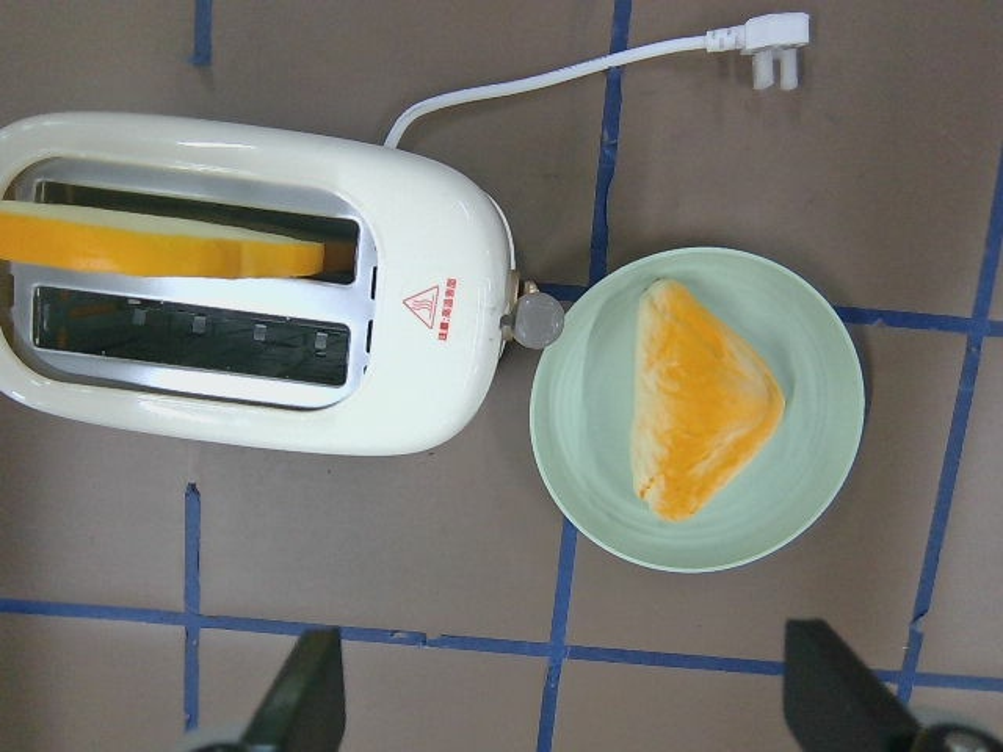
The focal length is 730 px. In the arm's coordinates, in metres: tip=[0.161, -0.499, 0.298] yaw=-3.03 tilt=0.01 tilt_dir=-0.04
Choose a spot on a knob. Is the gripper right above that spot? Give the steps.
Knob: at (539, 321)
Where the gripper would land: (532, 424)
Error right in the image ≈ 0.002 m
Error up in the image ≈ 0.063 m
Image right, in the arm's axes = (cos(yaw), sin(yaw)) = (cos(-3.03), sin(-3.03)) = (-0.994, -0.111)
Image up, in the arm's axes = (-sin(yaw), cos(yaw)) = (0.111, -0.994)
Move = error right · image right + error up · image up = 0.002 · (-0.994, -0.111) + 0.063 · (0.111, -0.994) = (0.005, -0.063) m
Goal = tip + move = (0.161, -0.499) + (0.005, -0.063) = (0.166, -0.562) m
Distance to move = √(0.005² + (-0.063)²) = 0.063 m
Lined up (within 0.02 m)? 0.063 ≥ 0.02, so no
